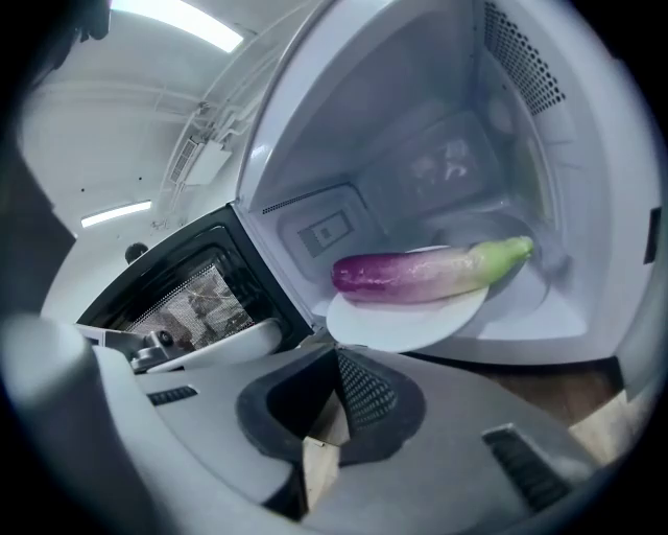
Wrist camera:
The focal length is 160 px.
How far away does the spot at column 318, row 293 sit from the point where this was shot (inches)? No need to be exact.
about 10 inches

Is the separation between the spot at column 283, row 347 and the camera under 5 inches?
no

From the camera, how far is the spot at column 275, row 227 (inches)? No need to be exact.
about 9 inches

